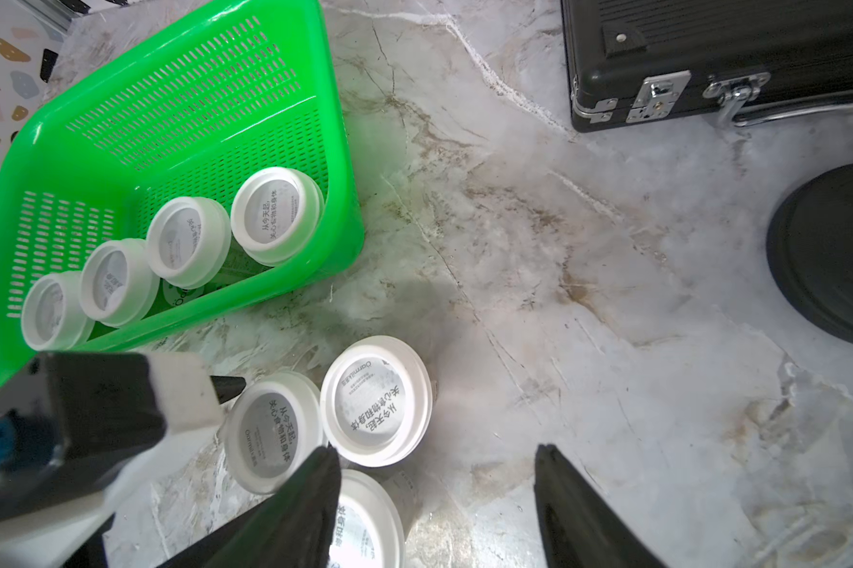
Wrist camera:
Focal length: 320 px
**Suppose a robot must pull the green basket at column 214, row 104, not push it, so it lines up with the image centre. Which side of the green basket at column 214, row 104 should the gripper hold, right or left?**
Right.

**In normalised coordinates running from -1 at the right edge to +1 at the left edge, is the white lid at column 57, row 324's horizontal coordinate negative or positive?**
Positive.

